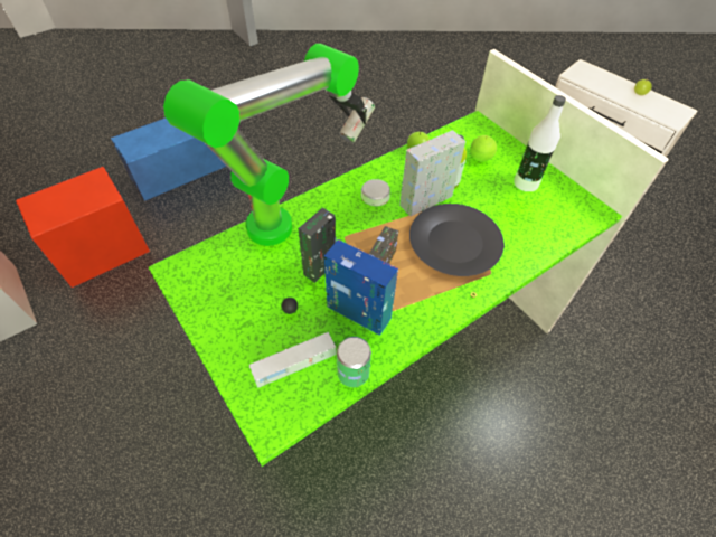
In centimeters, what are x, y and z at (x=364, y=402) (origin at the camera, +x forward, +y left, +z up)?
(180.9, -2.3, -49.6)

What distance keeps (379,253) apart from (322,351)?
28.6cm

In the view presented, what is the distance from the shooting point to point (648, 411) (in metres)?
1.809

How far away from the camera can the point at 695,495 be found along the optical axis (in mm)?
1640

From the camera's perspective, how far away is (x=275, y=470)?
166.1 centimetres

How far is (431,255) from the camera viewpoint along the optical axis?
132.0 cm

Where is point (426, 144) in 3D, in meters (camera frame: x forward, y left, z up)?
(1.285, -0.181, 0.326)

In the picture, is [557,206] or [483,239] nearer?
[483,239]

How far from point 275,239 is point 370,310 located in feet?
1.213

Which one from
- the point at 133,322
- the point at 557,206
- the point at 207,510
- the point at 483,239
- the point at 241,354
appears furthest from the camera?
the point at 133,322

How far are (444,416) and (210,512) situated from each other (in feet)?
2.808

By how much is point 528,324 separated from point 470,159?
2.662 feet

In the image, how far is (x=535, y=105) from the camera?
1.509 meters

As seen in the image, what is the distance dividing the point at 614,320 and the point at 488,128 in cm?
100.8

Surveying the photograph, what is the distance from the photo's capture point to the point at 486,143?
4.941ft

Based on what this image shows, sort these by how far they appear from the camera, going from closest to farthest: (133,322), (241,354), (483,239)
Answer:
(241,354) → (483,239) → (133,322)

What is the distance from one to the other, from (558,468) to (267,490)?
3.266 ft

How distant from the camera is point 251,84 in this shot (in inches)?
39.89

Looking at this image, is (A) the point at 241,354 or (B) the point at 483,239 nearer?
(A) the point at 241,354

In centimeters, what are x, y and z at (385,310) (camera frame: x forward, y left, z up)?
(111.2, -6.2, -9.6)

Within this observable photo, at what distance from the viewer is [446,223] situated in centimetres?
139.7

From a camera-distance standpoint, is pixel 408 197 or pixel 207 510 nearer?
pixel 408 197

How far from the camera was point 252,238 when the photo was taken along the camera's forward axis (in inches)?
52.75
